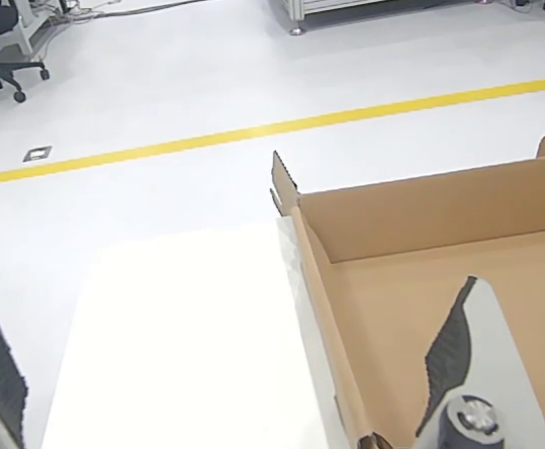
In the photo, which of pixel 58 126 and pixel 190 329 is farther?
pixel 58 126

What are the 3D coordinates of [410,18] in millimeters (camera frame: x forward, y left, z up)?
(3015, -804, 1211)

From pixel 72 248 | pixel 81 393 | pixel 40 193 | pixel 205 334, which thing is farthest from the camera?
pixel 40 193

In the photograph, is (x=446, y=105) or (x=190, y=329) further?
(x=446, y=105)

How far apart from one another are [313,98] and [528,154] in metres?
0.957

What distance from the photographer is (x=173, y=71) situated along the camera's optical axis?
2852mm

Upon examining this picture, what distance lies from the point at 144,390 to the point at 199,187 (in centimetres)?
155.0

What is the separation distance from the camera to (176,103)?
2.502m

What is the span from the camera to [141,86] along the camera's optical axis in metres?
2.743

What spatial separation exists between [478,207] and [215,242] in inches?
9.43

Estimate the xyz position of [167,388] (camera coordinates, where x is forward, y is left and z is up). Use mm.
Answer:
(353, 79, -124)

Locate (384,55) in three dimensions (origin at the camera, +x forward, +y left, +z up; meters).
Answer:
(2.677, -0.585, 0.889)

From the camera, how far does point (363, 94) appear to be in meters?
2.356

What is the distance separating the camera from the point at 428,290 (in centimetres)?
40.8

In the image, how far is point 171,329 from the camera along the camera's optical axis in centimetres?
39.9

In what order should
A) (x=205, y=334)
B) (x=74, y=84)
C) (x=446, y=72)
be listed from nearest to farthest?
(x=205, y=334) → (x=446, y=72) → (x=74, y=84)

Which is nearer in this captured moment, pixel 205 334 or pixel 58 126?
pixel 205 334

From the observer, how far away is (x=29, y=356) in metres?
1.272

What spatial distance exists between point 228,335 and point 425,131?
182.8 centimetres

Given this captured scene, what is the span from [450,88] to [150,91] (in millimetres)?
1519

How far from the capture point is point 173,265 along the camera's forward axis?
0.461 metres

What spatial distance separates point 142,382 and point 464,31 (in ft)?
9.555

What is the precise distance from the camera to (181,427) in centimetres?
32.7
